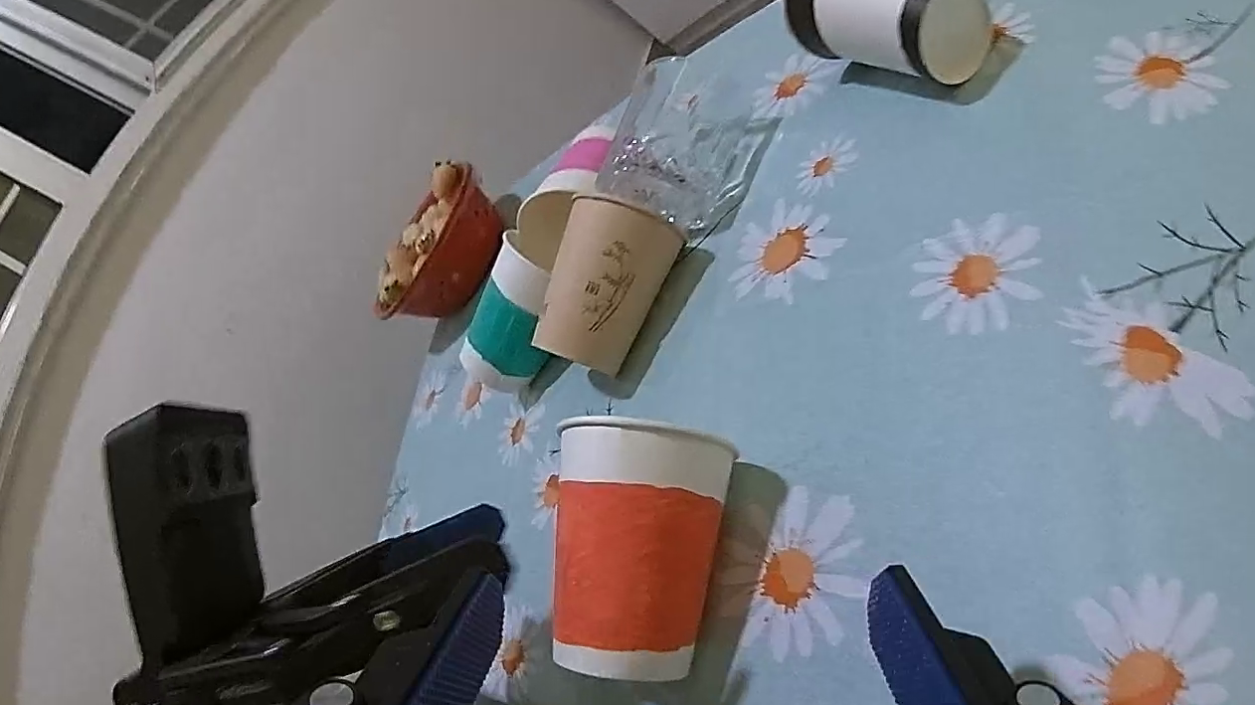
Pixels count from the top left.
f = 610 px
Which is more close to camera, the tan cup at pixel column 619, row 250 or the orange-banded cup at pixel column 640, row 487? The orange-banded cup.
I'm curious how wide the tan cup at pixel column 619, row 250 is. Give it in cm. 5.6 cm.
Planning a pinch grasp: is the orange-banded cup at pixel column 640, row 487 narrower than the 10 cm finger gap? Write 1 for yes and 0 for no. 1
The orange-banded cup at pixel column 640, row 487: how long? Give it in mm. 91 mm.
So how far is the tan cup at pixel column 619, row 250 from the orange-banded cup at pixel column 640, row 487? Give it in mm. 148 mm.
